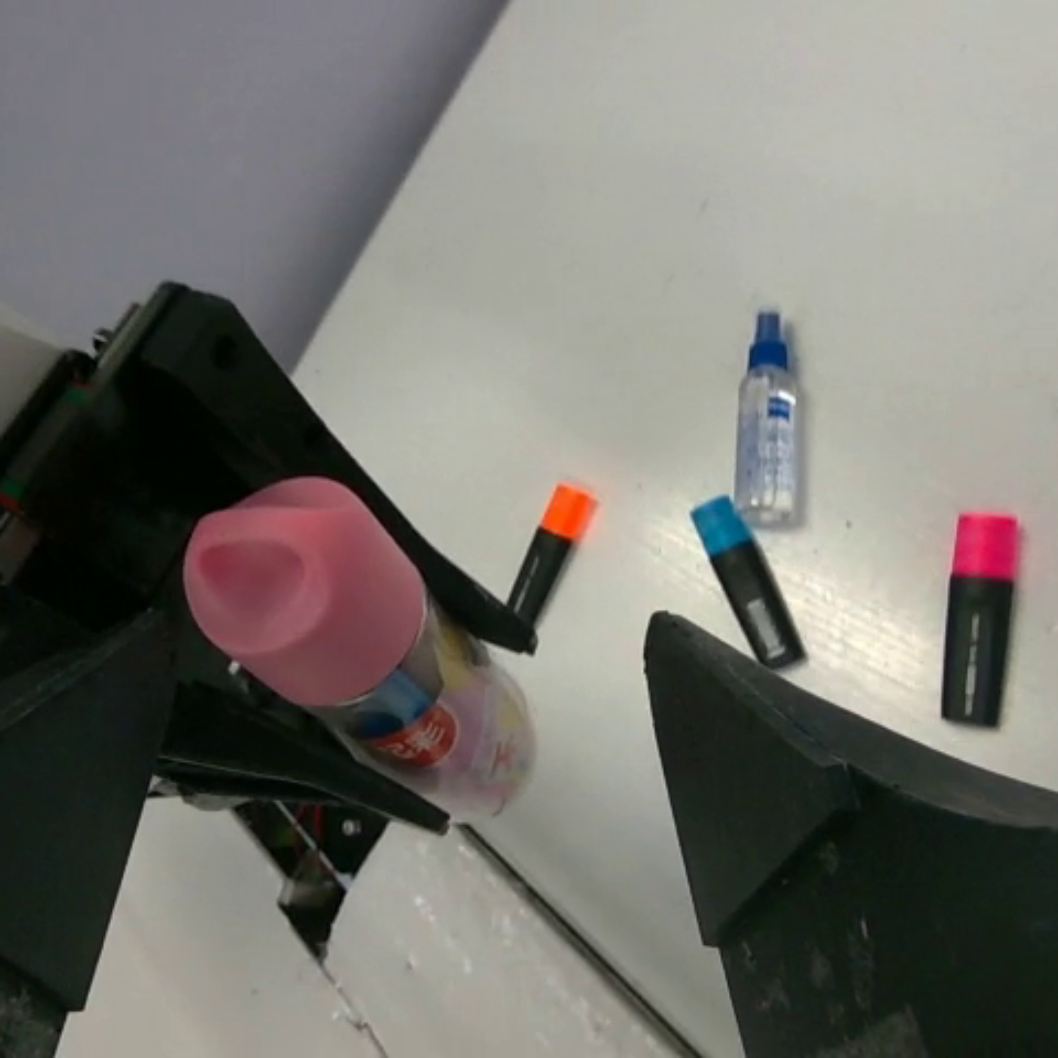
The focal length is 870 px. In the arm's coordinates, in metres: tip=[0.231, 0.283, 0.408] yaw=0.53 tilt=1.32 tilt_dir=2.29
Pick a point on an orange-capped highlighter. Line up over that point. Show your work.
Orange-capped highlighter: at (560, 530)
Where the gripper would land: (881, 795)
Offset right in the picture: about -0.164 m
Offset up in the picture: about 0.176 m
Picture right, in the arm's axes = (cos(yaw), sin(yaw)) = (cos(0.53), sin(0.53)) = (0.863, 0.506)
Picture up, in the arm's axes = (-sin(yaw), cos(yaw)) = (-0.506, 0.863)
Move = offset right * picture right + offset up * picture up = -0.164 * (0.863, 0.506) + 0.176 * (-0.506, 0.863) = (-0.231, 0.069) m
Target = tip + move = (0.231, 0.283) + (-0.231, 0.069) = (0.000, 0.352) m
Length of the move = sqrt((-0.231)^2 + 0.069^2) = 0.241 m
Lined up before moving (within 0.02 m)? 0.241 >= 0.02, so no
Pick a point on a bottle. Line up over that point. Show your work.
Bottle: at (765, 446)
Where the gripper would land: (881, 795)
Offset right in the picture: about -0.023 m
Offset up in the picture: about 0.191 m
Picture right, in the arm's axes = (cos(yaw), sin(yaw)) = (cos(0.53), sin(0.53)) = (0.863, 0.506)
Picture up, in the arm's axes = (-sin(yaw), cos(yaw)) = (-0.506, 0.863)
Move = offset right * picture right + offset up * picture up = -0.023 * (0.863, 0.506) + 0.191 * (-0.506, 0.863) = (-0.116, 0.153) m
Target = tip + move = (0.231, 0.283) + (-0.116, 0.153) = (0.115, 0.436) m
Length of the move = sqrt((-0.116)^2 + 0.153^2) = 0.192 m
Lined up before moving (within 0.02 m)? 0.192 >= 0.02, so no
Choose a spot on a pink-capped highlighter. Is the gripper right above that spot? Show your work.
Pink-capped highlighter: at (986, 538)
Where the gripper would land: (881, 795)
Offset right in the picture: about 0.071 m
Offset up in the picture: about 0.118 m
Picture right, in the arm's axes = (cos(yaw), sin(yaw)) = (cos(0.53), sin(0.53)) = (0.863, 0.506)
Picture up, in the arm's axes = (-sin(yaw), cos(yaw)) = (-0.506, 0.863)
Move = offset right * picture right + offset up * picture up = 0.071 * (0.863, 0.506) + 0.118 * (-0.506, 0.863) = (0.002, 0.138) m
Target = tip + move = (0.231, 0.283) + (0.002, 0.138) = (0.233, 0.421) m
Length of the move = sqrt(0.002^2 + 0.138^2) = 0.138 m
Lined up (within 0.02 m)? 0.138 >= 0.02, so no
